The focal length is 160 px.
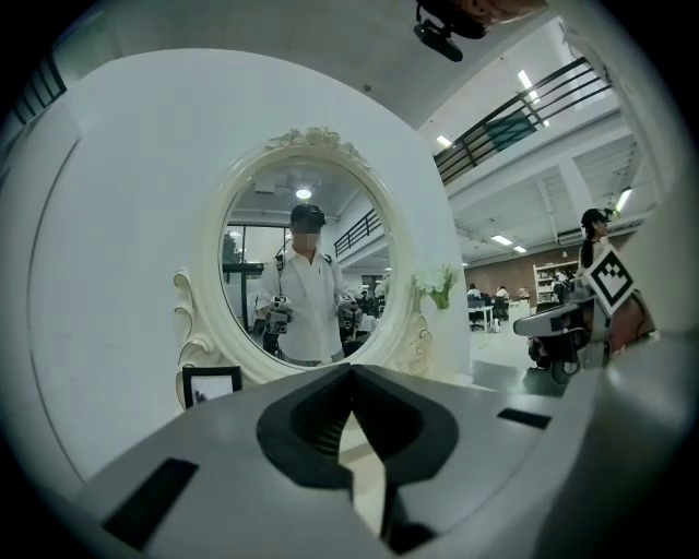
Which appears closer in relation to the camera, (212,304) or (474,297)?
(212,304)

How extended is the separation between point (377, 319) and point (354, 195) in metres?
0.383

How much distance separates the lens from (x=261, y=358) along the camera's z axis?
285 millimetres

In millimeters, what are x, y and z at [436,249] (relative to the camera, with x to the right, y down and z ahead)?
(341, -126, 600)

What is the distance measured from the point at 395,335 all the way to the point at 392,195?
0.428 meters

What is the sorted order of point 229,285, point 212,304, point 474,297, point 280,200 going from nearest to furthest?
point 212,304
point 229,285
point 280,200
point 474,297

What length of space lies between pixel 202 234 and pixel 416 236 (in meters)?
0.610

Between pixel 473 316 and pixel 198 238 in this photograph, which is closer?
pixel 198 238

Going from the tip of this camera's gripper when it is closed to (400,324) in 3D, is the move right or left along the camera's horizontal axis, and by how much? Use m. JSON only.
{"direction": "right", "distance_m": 0.129}

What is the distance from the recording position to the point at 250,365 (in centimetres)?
26.9

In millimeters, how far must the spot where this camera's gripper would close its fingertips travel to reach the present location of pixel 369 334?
338

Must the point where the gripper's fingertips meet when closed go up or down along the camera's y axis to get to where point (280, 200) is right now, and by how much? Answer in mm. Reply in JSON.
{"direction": "up", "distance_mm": 270}

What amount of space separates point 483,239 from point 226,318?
18.491ft

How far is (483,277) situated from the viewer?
16.847ft

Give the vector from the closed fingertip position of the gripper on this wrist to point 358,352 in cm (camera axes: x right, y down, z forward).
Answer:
(1.5, 13.2, 29.9)

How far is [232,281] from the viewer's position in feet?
1.044

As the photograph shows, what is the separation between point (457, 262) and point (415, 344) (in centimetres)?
47.3

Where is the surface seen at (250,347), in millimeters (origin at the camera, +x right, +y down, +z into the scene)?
(-196, 132, 284)

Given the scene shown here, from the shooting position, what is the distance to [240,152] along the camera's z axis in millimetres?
313

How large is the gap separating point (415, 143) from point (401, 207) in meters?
0.587

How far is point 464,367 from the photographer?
0.613 meters

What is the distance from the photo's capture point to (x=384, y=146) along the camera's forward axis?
1.856ft

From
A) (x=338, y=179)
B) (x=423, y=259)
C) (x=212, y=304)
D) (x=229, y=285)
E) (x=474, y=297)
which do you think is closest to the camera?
(x=212, y=304)

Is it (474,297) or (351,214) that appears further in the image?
(474,297)

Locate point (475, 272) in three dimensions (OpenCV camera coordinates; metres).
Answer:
(4.645, -0.329, 5.221)

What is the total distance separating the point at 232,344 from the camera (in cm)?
26.1

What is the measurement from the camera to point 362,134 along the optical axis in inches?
20.32
